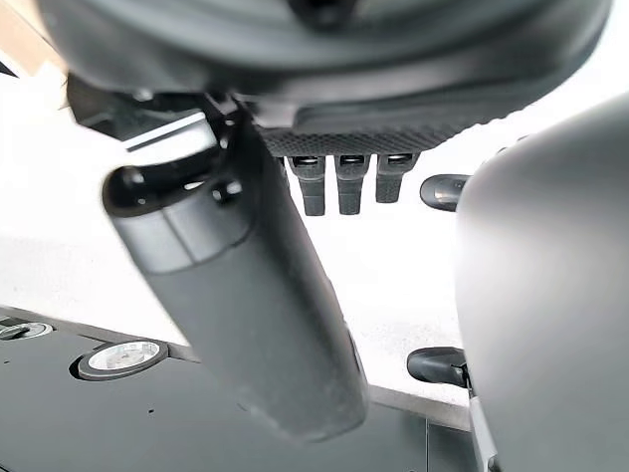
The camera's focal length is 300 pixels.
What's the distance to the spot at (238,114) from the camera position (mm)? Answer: 62
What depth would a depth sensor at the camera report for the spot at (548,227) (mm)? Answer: 116
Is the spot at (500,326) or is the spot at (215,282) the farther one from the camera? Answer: spot at (500,326)
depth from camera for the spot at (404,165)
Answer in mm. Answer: 110
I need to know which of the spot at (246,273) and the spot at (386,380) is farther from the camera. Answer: spot at (386,380)
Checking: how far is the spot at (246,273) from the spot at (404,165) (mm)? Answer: 75
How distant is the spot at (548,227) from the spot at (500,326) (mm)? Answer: 45
